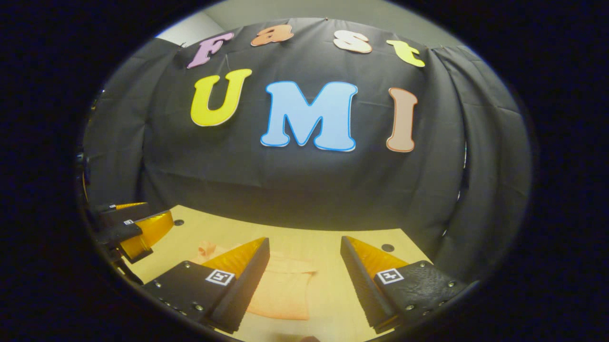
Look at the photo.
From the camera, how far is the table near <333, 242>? 19.5in
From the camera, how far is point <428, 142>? 19.0in
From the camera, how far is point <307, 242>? 19.1in
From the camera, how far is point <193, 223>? 18.4in
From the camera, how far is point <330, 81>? 18.5in
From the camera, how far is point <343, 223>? 22.8in
